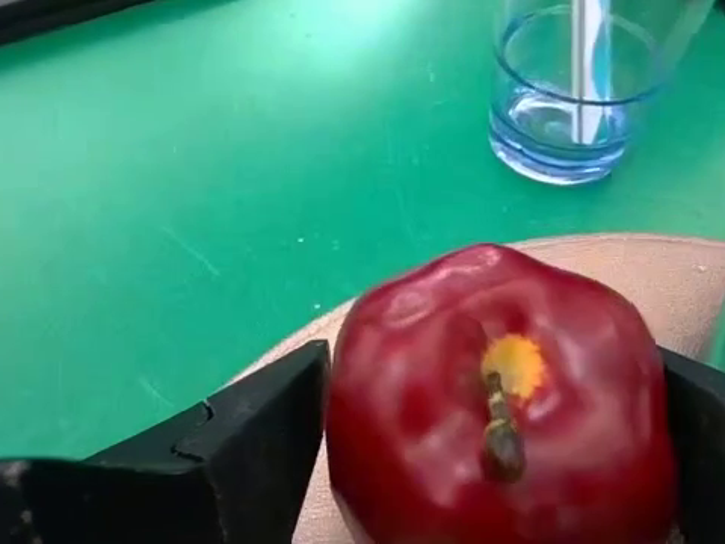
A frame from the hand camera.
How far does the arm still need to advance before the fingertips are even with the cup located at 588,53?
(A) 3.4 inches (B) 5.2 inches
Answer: A
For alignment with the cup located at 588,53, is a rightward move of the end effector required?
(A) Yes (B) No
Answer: A
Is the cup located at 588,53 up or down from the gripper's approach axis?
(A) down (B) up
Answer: B
